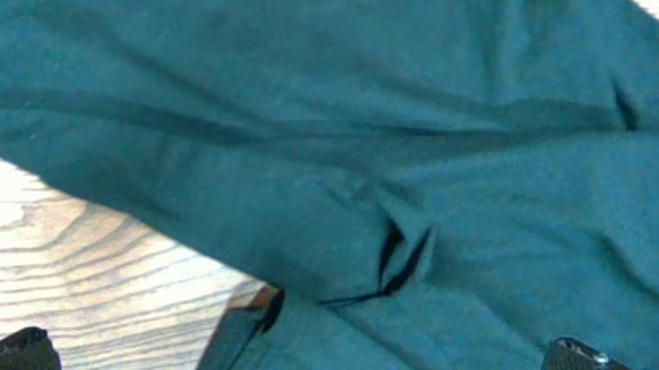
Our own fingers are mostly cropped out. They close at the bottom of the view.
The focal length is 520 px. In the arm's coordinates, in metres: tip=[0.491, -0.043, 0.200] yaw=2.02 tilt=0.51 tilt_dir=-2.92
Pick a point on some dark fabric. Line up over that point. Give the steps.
Dark fabric: at (332, 76)
Where the gripper would land: (253, 245)
Error right in the image ≈ 0.045 m
Error up in the image ≈ 0.100 m
Image right, in the arm's axes = (cos(yaw), sin(yaw)) = (cos(2.02), sin(2.02)) = (-0.434, 0.901)
Image up, in the arm's axes = (-sin(yaw), cos(yaw)) = (-0.901, -0.434)
Move = error right * image right + error up * image up = 0.045 * (-0.434, 0.901) + 0.100 * (-0.901, -0.434) = (-0.110, -0.003) m
Target = tip + move = (0.491, -0.043) + (-0.110, -0.003) = (0.381, -0.046) m
Length of the move = sqrt((-0.110)^2 + (-0.003)^2) = 0.110 m
Lined up to begin with (within 0.02 m)? 0.110 >= 0.02, so no
